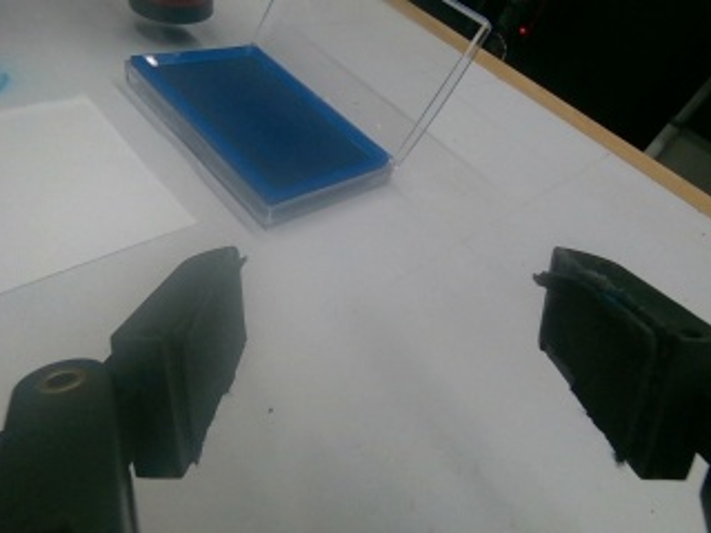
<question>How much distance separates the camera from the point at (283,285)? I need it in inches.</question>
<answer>8</answer>
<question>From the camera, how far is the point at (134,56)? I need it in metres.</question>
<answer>0.27</answer>
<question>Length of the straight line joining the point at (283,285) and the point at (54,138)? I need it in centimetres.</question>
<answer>13</answer>
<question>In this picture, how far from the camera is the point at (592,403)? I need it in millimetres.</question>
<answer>84</answer>
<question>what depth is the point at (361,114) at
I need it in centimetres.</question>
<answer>32</answer>
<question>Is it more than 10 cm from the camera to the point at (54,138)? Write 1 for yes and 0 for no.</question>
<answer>1</answer>
